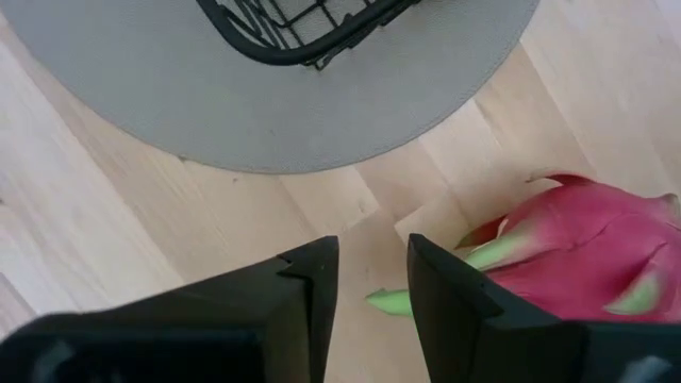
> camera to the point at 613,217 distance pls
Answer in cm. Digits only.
17.1
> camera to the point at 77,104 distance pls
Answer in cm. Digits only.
22.3
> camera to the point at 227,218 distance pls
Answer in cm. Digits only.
23.6
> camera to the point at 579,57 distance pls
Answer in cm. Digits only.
23.9
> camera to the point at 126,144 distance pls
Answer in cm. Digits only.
22.7
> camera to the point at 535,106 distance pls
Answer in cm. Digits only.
24.0
